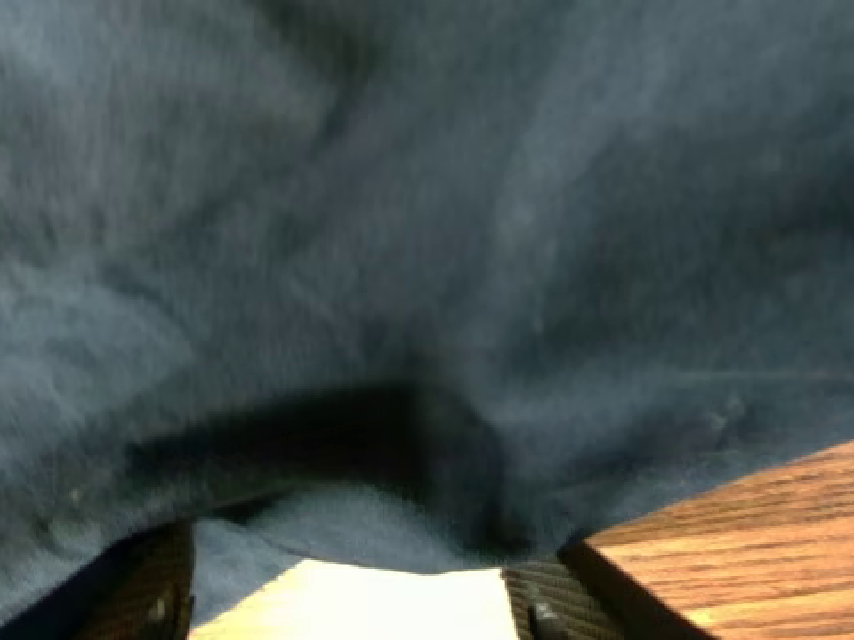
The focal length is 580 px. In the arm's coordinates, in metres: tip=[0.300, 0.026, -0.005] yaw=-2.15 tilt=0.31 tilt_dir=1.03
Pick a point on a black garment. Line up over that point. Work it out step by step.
Black garment: at (390, 278)
Where the gripper would land: (361, 529)
Gap right in the picture: about 0.003 m
Gap up in the picture: about 0.044 m
Picture right, in the arm's axes = (cos(yaw), sin(yaw)) = (cos(-2.15), sin(-2.15)) = (-0.547, -0.837)
Picture up, in the arm's axes = (-sin(yaw), cos(yaw)) = (0.837, -0.547)
Move = gap right * picture right + gap up * picture up = 0.003 * (-0.547, -0.837) + 0.044 * (0.837, -0.547) = (0.035, -0.027) m
Target = tip + move = (0.300, 0.026) + (0.035, -0.027) = (0.335, -0.001) m
Distance to move = sqrt(0.035^2 + (-0.027)^2) = 0.044 m
Lined up already (within 0.02 m)? 0.044 >= 0.02, so no
